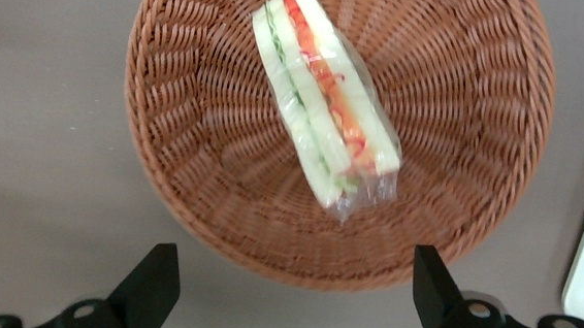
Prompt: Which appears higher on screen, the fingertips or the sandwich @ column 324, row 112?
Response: The sandwich @ column 324, row 112.

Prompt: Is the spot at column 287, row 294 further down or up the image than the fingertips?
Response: Down.

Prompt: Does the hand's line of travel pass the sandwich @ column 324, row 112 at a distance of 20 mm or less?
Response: No.

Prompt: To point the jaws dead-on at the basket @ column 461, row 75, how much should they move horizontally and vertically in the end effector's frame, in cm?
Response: Right: 11.3 cm, up: 6.4 cm.

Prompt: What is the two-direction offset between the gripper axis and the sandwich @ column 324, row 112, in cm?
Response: Right: 1.0 cm, up: 4.8 cm.

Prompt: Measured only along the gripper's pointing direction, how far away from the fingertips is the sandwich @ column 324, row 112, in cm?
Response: Approx. 6.6 cm.

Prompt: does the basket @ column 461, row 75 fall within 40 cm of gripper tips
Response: Yes.

